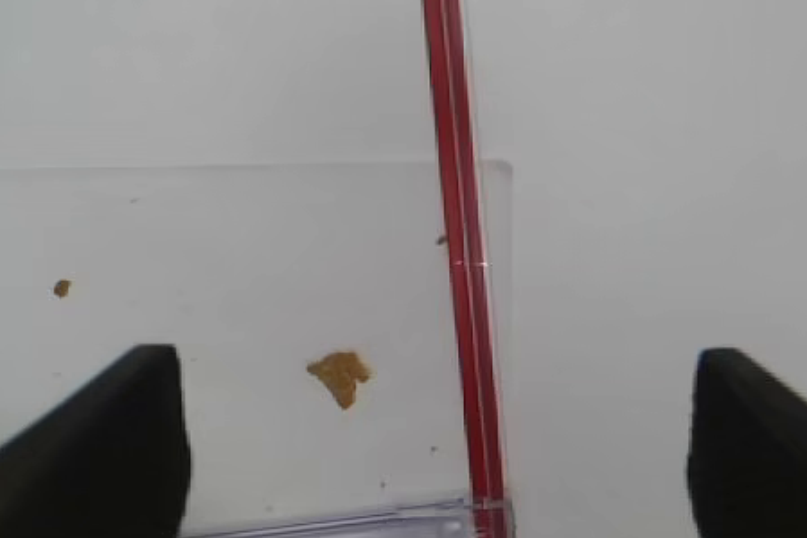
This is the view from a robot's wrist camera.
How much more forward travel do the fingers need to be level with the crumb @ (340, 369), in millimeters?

127

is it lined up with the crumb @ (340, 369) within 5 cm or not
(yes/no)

No

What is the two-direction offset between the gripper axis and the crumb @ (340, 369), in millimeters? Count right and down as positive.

-29, 79

